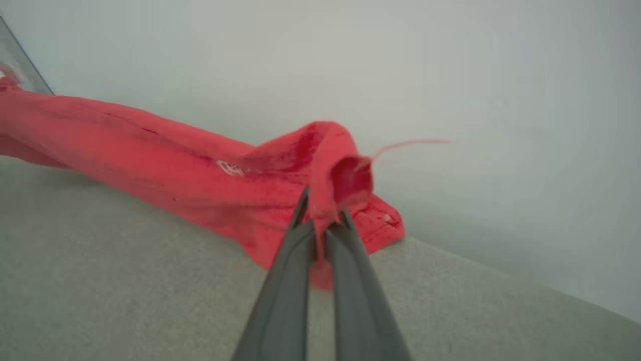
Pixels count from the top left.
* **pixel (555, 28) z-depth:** 22.3 centimetres
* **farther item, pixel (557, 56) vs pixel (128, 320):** pixel (557, 56)
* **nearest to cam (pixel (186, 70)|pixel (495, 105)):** pixel (495, 105)
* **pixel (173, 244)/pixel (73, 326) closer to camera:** pixel (73, 326)
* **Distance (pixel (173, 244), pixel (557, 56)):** 41.6 centimetres
